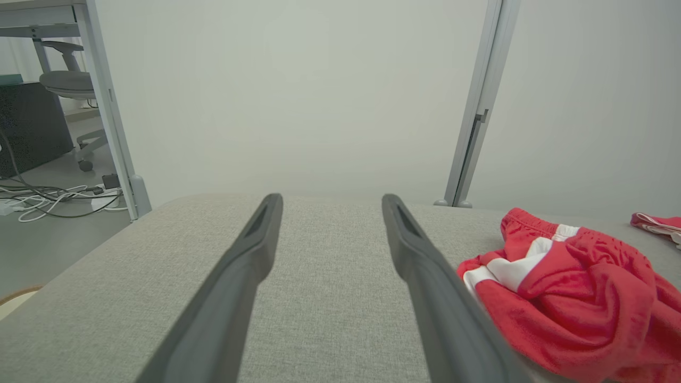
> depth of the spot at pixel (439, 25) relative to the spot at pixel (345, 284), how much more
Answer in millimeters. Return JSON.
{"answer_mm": 308}
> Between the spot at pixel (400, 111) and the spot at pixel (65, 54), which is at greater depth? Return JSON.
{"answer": "spot at pixel (65, 54)"}
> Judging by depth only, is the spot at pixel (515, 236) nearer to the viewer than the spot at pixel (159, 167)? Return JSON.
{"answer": true}
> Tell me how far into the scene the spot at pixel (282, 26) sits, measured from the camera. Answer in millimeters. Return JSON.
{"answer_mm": 618}
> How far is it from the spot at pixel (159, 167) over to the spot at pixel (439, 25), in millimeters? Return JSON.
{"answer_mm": 893}
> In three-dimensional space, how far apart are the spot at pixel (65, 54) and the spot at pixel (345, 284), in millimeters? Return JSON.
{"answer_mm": 2276}
